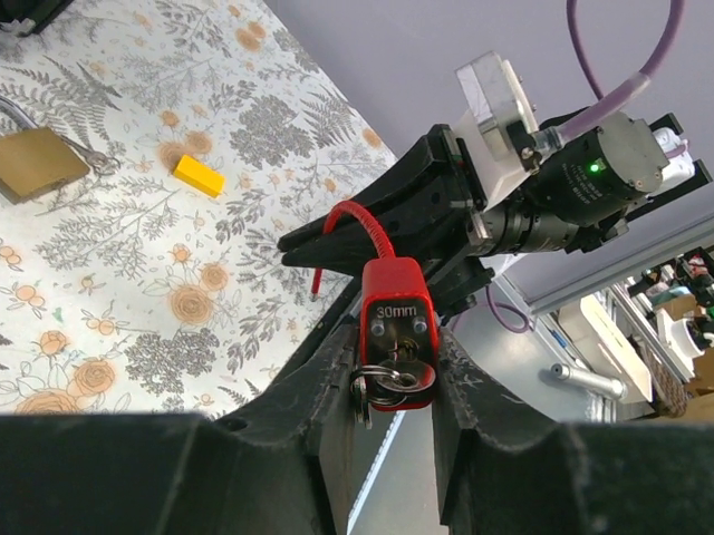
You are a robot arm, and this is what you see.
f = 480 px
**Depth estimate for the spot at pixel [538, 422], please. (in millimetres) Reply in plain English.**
73 mm, roughly.

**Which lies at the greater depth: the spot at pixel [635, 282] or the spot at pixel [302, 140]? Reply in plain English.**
My answer is the spot at pixel [635, 282].

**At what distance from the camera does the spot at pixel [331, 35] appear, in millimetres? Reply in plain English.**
The depth is 813 mm.

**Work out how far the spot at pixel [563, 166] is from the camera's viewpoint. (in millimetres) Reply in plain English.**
282 mm or so.

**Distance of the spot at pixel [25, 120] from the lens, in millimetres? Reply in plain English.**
I'd say 444 mm.

